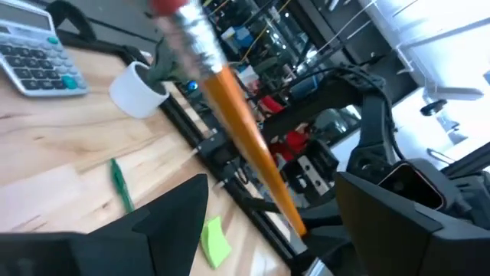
Query: Determine, in the wrist camera frame, whether the TCP must shift up or down to point straight at the calculator at pixel (40, 68).
Result: Up.
Query: Is the green pen at pixel (116, 173) less than 0.5 m from the gripper's fingertips?
Result: Yes.
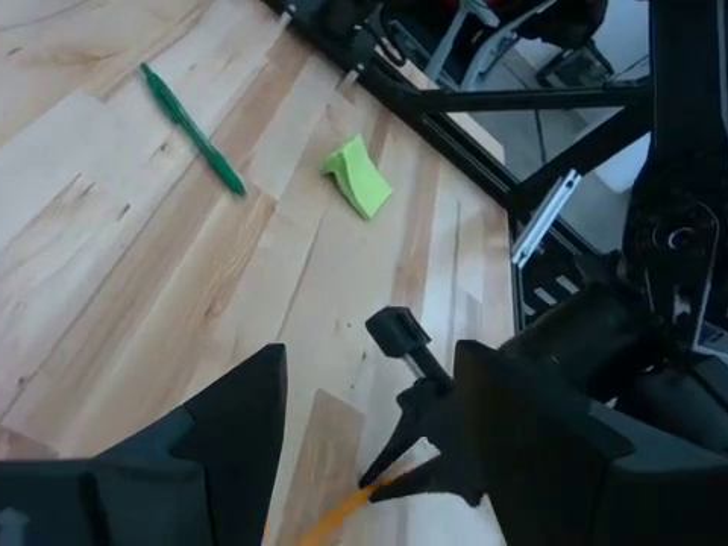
Query: Determine, in the wrist camera frame, whether the TCP must shift up or down to point straight at the green pen at pixel (172, 106).
Result: Up.
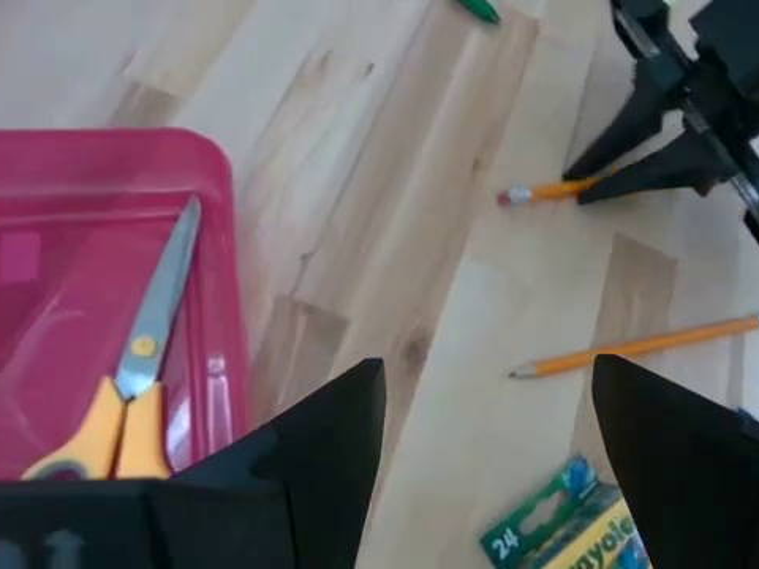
Query: Determine, in the wrist camera frame, whether the TCP must shift up or down to point straight at the red case at pixel (57, 203).
Result: Up.
